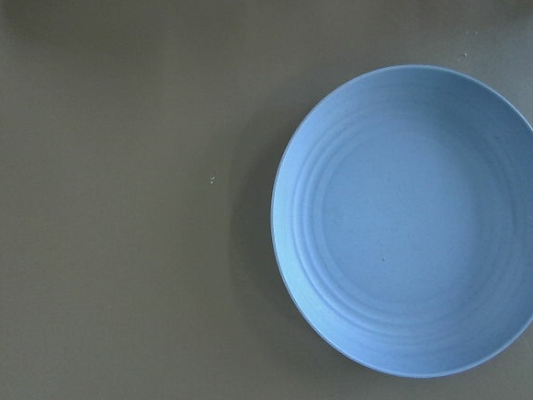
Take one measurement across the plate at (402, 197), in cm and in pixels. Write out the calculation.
Real span: about 22.3 cm
Opposite edges: (402, 66), (402, 375)
Span in pixels = 375 - 66 = 309 px
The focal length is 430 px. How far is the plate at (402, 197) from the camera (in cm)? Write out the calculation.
Depth = focal length * real span / span in pixels = 430 * 22.3 / 309 = 31.0 cm
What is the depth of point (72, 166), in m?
0.307
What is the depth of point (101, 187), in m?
0.309
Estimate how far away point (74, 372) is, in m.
0.297
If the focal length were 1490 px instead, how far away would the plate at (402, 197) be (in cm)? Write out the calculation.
Depth = focal length * real span / span in pixels = 1490 * 22.3 / 309 = 107.5 cm
